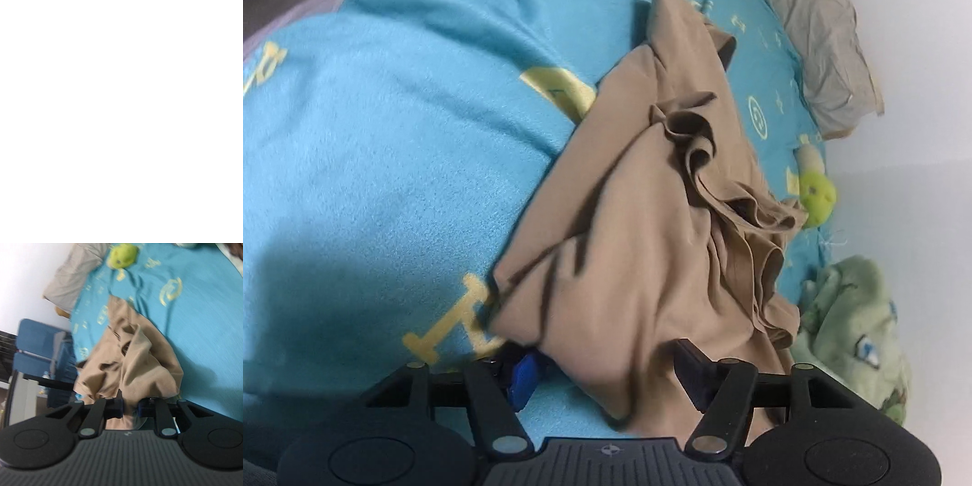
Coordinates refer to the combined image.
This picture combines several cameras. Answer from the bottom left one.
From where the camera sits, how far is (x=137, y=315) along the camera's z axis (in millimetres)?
279

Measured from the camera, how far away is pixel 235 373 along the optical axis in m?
0.13

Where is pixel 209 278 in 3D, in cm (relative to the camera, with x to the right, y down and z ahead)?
(16.0, -15.7, 18.0)

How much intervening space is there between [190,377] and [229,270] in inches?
8.25

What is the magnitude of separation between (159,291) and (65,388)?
927 mm

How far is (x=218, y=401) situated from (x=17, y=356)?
5.810 ft

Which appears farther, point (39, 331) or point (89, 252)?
point (39, 331)

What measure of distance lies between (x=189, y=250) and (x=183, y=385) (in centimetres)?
32.2

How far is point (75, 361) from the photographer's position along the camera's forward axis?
117.6cm

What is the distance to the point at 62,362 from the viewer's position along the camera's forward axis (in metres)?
1.12

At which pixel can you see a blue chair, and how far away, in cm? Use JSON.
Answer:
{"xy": [36, 348], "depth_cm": 131.8}

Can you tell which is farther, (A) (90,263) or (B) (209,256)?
(A) (90,263)

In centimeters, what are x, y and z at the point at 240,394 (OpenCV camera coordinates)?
(14.1, 3.8, 11.8)

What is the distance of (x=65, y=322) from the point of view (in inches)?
51.95

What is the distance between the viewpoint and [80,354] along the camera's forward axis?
62.1 centimetres

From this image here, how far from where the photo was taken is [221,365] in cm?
14.7

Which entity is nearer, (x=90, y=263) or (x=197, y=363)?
(x=197, y=363)

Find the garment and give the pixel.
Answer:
[135, 362]

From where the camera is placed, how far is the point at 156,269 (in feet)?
1.04
